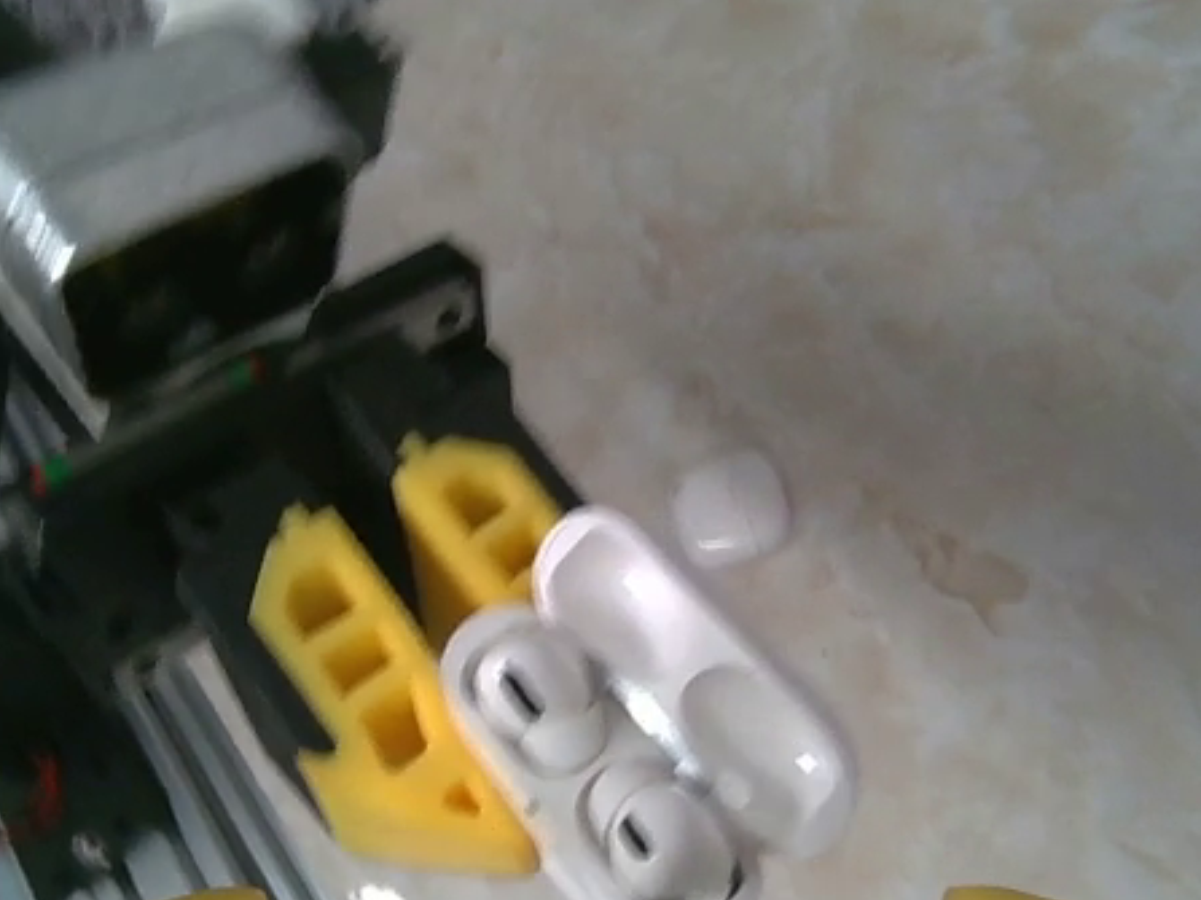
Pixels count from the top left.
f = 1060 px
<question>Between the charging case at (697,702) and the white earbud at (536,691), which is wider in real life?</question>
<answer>The charging case.</answer>
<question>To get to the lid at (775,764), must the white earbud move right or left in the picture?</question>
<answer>Right.</answer>
